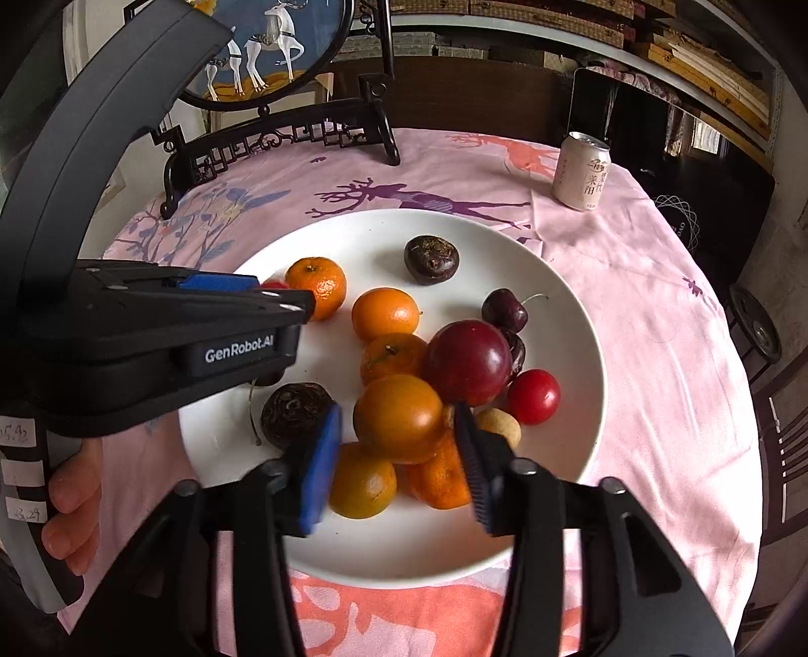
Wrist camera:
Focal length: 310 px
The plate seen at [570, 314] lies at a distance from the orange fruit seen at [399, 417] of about 14 centimeters.
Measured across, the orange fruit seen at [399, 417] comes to 4 centimeters.
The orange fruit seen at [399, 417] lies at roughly 11 centimeters from the camera.
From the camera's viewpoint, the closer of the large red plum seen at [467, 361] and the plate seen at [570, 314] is the large red plum.
